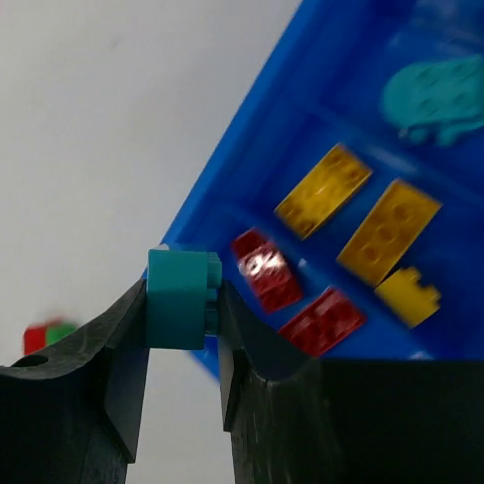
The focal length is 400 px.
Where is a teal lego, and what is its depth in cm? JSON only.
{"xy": [184, 300], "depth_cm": 13.0}
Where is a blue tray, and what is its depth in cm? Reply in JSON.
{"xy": [243, 169], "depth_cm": 27.0}
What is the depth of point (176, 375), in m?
0.368
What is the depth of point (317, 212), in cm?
27.9
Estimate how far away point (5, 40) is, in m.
0.482
